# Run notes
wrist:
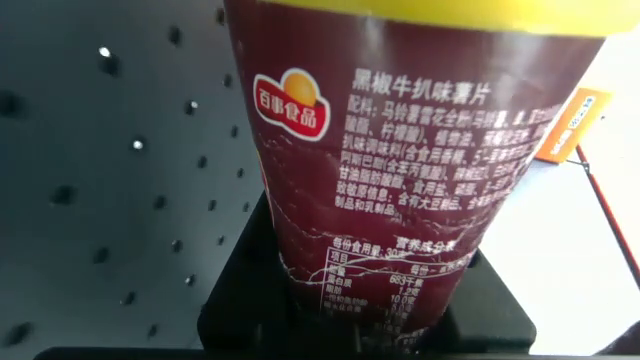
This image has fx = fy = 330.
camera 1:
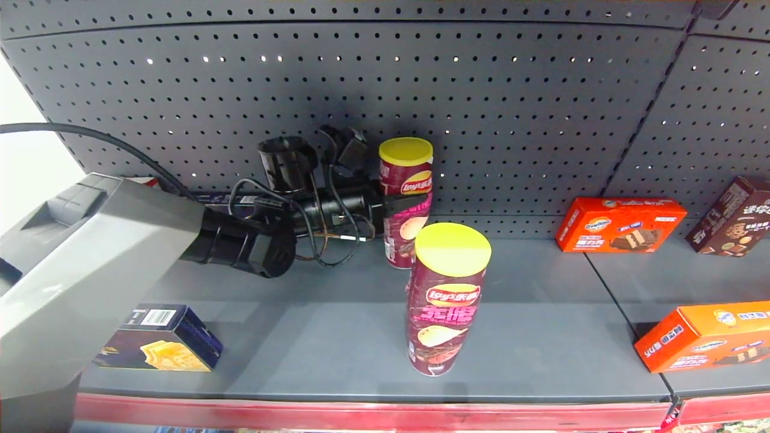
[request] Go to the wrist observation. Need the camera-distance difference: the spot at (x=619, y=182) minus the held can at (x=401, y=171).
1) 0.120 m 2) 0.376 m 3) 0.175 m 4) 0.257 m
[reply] 2
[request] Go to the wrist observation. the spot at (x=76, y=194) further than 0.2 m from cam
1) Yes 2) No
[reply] 2
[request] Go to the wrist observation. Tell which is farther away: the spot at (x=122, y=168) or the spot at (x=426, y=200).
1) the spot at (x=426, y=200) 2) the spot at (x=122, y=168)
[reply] 2
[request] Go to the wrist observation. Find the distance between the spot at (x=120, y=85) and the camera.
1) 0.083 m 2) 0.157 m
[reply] 1
